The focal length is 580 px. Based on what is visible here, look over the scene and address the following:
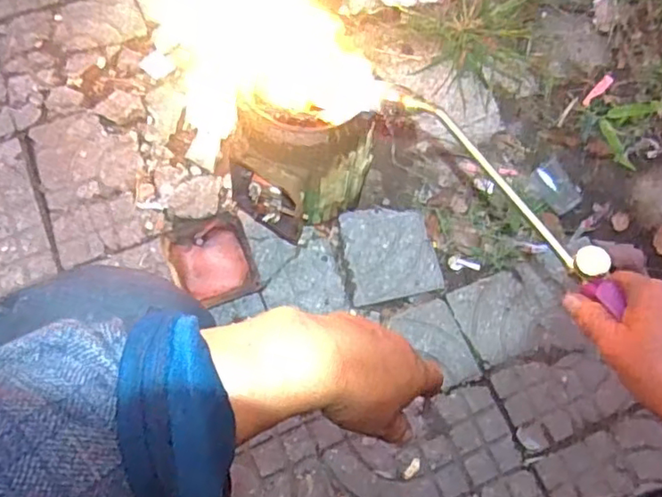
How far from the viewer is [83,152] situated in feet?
2.948

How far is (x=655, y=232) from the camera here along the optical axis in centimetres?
92.7

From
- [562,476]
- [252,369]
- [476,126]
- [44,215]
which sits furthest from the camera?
[476,126]

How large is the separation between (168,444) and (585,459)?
26.86 inches

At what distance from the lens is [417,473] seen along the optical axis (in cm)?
76.9

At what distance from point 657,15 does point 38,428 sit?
3.795 feet

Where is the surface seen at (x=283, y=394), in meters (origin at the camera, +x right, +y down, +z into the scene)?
(-0.027, 0.082, 0.329)

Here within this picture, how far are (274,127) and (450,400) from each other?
434mm

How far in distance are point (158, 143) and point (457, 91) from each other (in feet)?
1.637

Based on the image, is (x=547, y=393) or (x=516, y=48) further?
(x=516, y=48)

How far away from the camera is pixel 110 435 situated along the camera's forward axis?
0.278m

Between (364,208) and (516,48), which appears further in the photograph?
(516,48)

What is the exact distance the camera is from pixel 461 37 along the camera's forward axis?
0.995 metres

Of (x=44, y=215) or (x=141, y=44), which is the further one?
(x=141, y=44)

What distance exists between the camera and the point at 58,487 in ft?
0.857

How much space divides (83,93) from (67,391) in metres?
0.792

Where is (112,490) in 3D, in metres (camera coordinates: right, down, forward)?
(-0.103, 0.114, 0.277)

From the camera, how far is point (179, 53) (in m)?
1.001

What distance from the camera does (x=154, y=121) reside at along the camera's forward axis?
3.070 feet

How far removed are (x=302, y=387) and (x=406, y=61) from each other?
784 mm

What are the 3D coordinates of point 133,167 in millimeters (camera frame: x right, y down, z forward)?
(-303, -124, 898)

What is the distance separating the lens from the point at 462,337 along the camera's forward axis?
0.837 metres

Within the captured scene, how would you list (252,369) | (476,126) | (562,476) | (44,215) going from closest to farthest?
(252,369)
(562,476)
(44,215)
(476,126)
